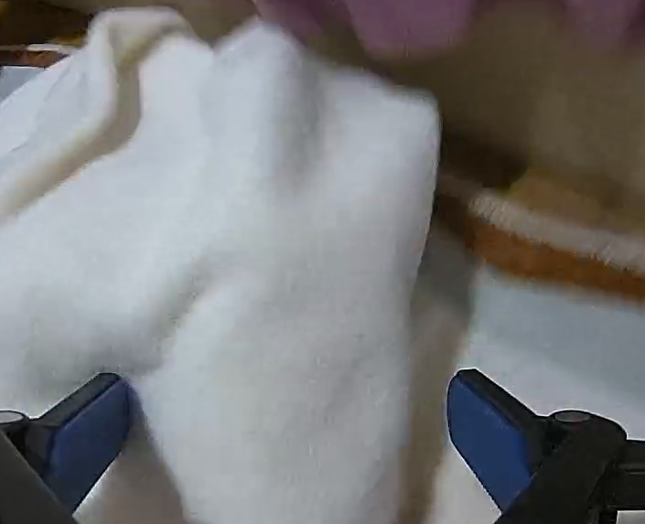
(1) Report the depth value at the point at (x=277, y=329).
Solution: Depth: 14.9 cm.
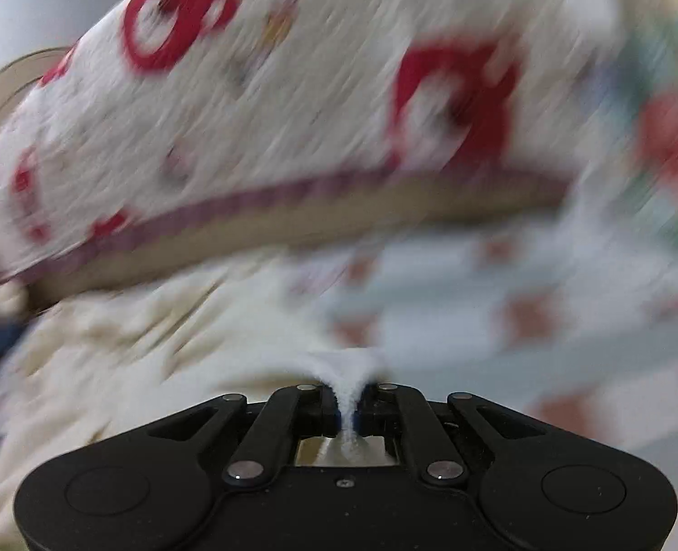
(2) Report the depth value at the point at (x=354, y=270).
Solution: Depth: 43.2 cm.
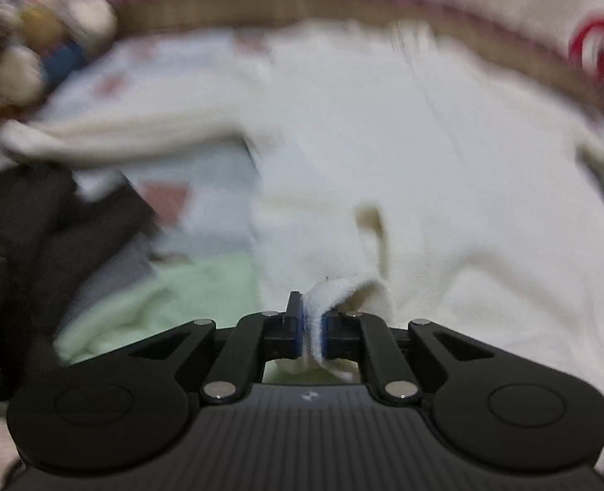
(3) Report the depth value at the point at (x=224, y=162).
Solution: Depth: 31.8 cm.
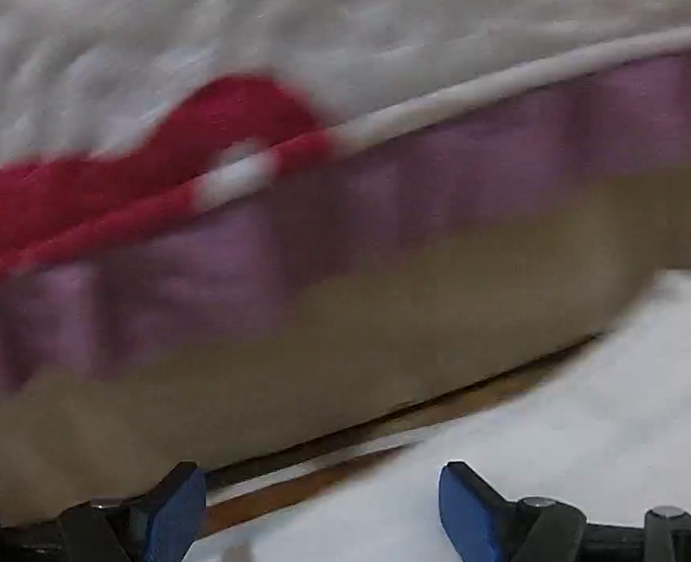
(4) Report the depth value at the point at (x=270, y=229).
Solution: Depth: 21.3 cm.
